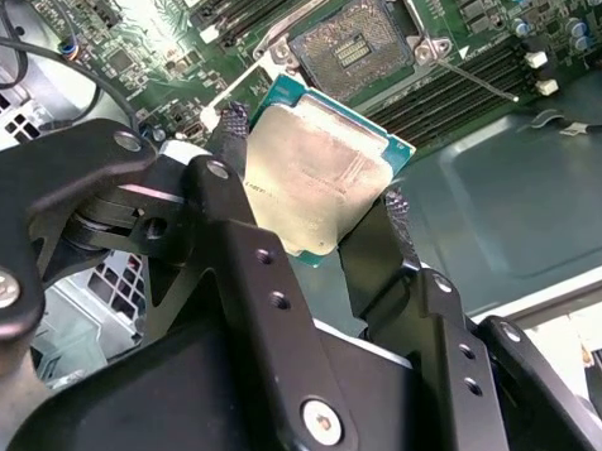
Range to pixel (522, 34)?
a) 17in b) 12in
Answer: b
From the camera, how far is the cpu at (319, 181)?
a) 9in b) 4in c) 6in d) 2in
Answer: c
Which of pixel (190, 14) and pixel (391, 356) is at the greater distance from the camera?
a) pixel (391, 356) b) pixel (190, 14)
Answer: b
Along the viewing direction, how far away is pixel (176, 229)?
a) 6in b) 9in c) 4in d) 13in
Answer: c
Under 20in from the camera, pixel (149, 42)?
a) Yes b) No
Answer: a
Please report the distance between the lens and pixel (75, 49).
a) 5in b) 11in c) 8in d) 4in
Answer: b
